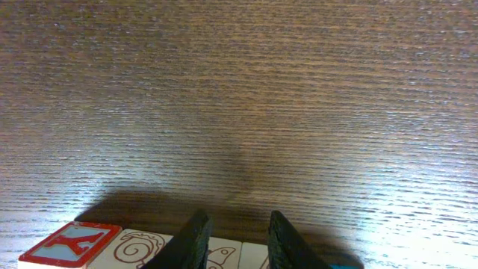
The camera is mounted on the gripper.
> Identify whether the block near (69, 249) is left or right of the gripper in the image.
left
